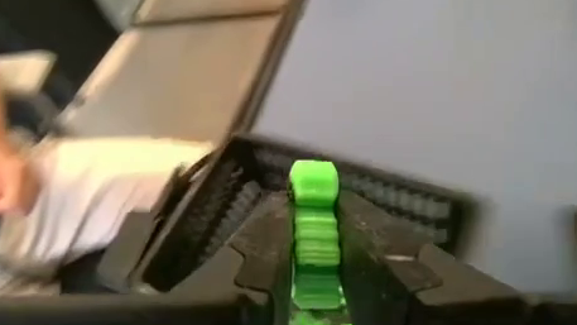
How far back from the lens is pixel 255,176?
Around 27.9 centimetres.
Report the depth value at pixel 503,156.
Around 25.5 centimetres.
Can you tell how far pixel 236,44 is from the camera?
Around 42.1 centimetres.
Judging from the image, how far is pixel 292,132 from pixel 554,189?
Around 17.3 centimetres.
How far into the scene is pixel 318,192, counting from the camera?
Around 10.0 centimetres.
